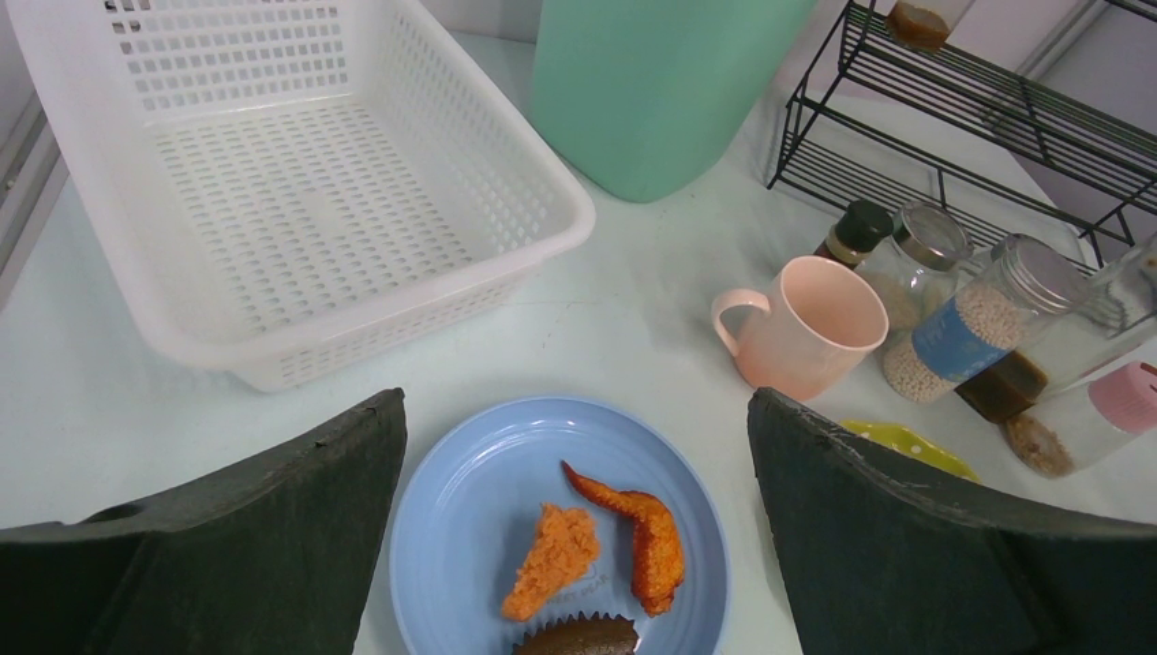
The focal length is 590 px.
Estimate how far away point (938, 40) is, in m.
0.606
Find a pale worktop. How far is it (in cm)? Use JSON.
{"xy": [614, 307], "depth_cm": 48.7}
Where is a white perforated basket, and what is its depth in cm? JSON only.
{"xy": [519, 179], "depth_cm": 42.8}
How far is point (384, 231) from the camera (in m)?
0.467
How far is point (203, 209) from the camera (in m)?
0.435
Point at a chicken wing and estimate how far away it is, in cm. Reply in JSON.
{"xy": [647, 539], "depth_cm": 35.4}
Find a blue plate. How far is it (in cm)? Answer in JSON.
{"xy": [452, 519], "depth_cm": 34.6}
